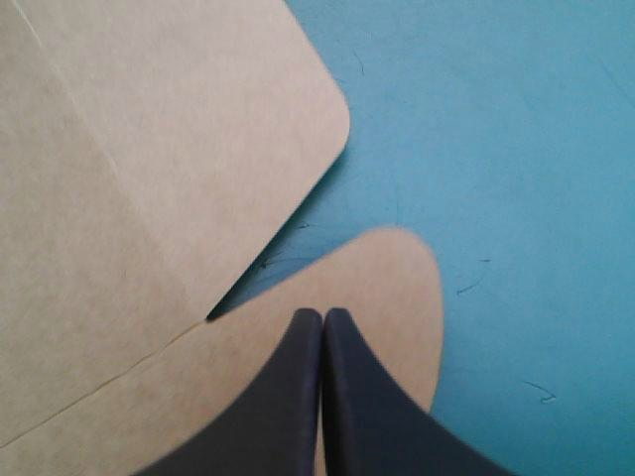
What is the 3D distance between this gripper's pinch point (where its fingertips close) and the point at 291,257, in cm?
10.4

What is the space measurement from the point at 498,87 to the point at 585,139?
0.046 meters

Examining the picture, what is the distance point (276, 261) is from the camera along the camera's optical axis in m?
0.224

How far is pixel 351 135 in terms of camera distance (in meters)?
0.230

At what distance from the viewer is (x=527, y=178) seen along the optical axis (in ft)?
0.737

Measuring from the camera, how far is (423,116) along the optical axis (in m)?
0.230

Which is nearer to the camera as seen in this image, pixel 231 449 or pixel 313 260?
pixel 231 449

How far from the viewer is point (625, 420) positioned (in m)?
0.211

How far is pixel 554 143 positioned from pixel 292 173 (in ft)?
0.396

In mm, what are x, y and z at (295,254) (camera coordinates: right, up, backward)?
(-10, -18, -225)

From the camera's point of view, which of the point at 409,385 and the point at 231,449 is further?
the point at 409,385

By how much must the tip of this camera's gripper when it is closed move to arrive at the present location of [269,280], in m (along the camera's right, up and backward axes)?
(-0.023, 0.002, -0.102)

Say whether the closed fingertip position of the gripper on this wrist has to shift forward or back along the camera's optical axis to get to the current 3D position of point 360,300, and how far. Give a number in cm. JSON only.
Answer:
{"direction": "forward", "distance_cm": 9.1}

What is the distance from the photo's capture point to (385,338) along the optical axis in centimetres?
21.2

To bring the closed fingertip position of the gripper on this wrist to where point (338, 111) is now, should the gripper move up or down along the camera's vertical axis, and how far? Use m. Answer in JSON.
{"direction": "up", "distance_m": 0.080}

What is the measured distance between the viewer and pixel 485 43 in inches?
9.20

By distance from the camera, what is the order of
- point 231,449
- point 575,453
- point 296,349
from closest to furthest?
point 231,449
point 296,349
point 575,453

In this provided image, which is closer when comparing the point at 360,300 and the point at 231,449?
the point at 231,449

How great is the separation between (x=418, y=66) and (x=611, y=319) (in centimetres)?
14.3

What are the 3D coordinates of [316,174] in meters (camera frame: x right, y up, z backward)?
(0.000, 0.018, -0.220)

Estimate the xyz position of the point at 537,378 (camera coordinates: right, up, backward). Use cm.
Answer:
(9.7, -7.2, -21.6)

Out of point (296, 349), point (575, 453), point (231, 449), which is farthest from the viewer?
point (575, 453)

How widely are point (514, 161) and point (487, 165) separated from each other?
12mm

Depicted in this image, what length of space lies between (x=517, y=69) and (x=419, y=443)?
0.208m

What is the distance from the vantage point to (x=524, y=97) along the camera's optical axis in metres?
0.230

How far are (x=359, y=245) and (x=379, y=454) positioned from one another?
15.3 cm

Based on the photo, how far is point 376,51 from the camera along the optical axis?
9.27 inches
